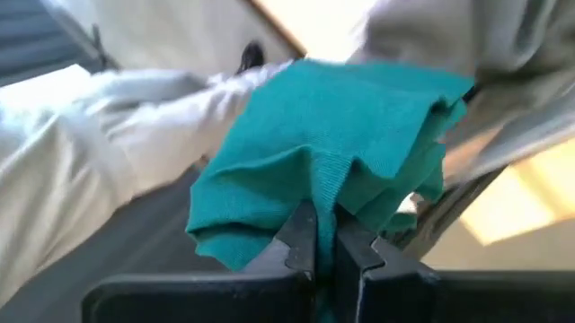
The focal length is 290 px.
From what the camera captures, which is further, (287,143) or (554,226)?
(554,226)

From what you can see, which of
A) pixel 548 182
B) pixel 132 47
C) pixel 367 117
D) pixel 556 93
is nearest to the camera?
pixel 367 117

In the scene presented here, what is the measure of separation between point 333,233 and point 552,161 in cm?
42.3

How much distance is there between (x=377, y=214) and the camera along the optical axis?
119 mm

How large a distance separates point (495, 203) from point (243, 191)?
0.449m

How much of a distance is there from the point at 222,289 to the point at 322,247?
5.6 cm

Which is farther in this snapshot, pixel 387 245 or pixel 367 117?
pixel 367 117

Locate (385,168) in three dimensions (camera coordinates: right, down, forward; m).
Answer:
(0.032, 0.002, 0.096)

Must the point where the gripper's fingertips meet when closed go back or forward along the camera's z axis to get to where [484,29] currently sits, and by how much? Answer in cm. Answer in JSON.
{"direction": "forward", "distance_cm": 12.4}

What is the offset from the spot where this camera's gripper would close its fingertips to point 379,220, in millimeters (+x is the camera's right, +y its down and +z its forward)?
(26, 5, 11)

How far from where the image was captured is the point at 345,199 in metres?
0.107

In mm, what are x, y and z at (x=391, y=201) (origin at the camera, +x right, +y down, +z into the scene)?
(41, 16, 119)

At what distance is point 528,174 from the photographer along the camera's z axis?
1.256 feet

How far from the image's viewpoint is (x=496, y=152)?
0.865ft

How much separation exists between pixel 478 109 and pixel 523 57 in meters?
0.052

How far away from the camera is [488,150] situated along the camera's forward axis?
26.9 cm

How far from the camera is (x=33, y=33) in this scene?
5.383 ft

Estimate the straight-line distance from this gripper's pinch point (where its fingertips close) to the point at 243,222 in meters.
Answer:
0.029

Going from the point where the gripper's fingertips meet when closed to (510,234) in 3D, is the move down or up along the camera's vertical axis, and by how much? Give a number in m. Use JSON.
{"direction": "down", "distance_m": 0.092}

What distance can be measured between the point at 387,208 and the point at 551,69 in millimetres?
220

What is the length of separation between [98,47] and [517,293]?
2.365 metres

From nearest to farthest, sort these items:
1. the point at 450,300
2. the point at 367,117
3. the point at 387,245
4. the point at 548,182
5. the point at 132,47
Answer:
the point at 450,300 → the point at 387,245 → the point at 367,117 → the point at 548,182 → the point at 132,47

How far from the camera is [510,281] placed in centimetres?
3.5

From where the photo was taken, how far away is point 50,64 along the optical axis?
1.608m

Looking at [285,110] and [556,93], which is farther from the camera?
[556,93]

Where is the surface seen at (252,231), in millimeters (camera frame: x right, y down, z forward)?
(-15, 27, 114)

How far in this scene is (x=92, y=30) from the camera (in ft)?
6.047
